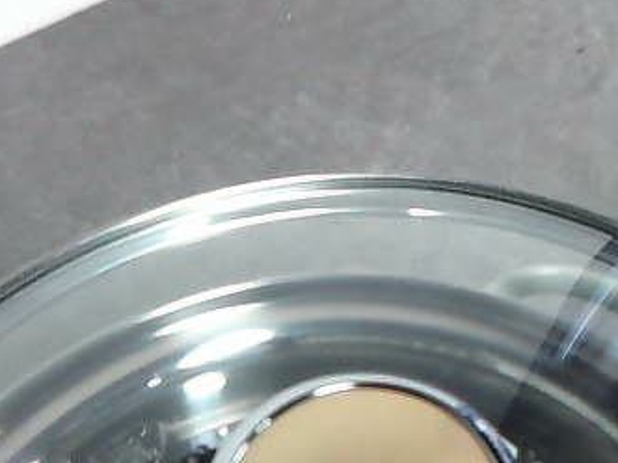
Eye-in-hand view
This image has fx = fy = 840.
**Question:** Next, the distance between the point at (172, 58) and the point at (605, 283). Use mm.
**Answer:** 457 mm

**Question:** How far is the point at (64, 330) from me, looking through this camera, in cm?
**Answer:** 18.6 cm

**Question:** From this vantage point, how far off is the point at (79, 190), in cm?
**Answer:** 50.7 cm

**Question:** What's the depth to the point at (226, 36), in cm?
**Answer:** 61.0 cm

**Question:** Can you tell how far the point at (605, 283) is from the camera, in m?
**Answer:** 0.185 m

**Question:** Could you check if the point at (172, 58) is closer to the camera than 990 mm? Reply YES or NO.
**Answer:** YES

